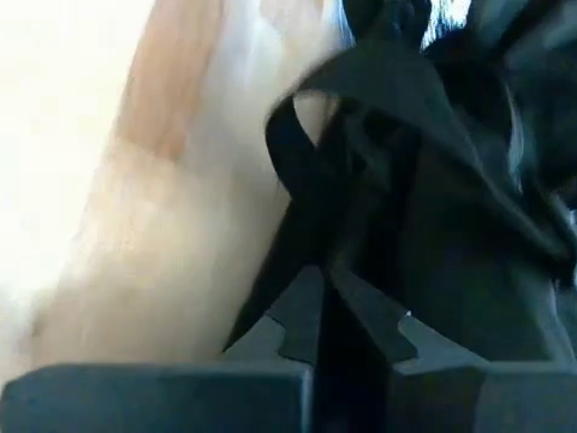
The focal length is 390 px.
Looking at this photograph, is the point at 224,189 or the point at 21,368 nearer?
the point at 21,368

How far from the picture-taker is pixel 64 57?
0.116 metres

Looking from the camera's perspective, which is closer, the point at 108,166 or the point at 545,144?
the point at 108,166

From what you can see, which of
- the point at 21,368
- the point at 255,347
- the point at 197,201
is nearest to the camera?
the point at 255,347

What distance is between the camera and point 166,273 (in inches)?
5.40

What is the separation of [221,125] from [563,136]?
0.182 meters

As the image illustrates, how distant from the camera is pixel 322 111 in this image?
0.211 meters

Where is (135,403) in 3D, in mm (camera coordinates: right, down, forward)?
(-14, 17, 35)

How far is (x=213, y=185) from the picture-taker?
15.6 cm

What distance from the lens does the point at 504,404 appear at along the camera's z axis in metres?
0.035

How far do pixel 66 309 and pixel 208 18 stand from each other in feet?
0.400

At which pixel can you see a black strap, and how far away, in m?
(316,177), 0.173 m

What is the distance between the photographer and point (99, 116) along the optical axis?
4.81 inches

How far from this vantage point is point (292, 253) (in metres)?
0.171

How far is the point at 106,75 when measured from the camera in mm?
125

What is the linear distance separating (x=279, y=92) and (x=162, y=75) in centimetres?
6.5

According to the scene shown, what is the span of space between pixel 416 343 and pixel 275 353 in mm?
23

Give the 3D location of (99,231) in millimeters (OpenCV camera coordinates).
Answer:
(-59, 5, 120)
